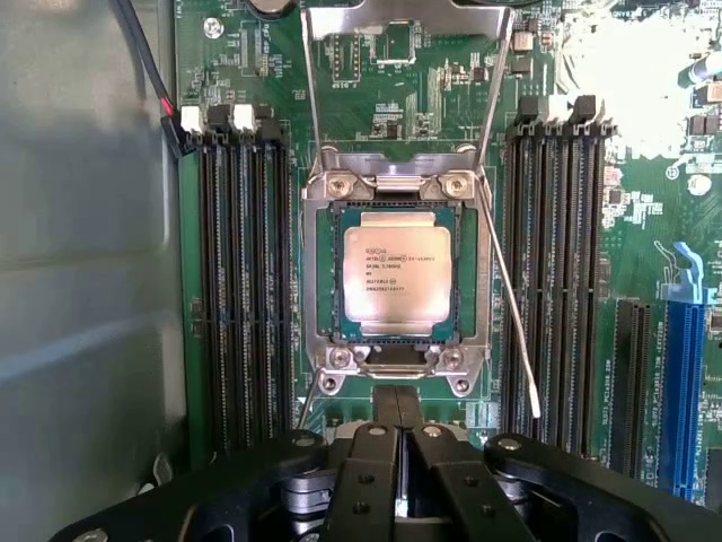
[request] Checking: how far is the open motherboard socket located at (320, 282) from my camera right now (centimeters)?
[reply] 18.6 centimetres
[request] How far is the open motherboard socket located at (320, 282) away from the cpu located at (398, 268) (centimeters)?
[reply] 3.3 centimetres
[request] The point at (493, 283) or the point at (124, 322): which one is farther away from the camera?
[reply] the point at (493, 283)
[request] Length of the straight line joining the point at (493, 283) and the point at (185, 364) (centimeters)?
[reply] 13.7 centimetres
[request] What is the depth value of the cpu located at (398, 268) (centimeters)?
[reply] 17.8 centimetres
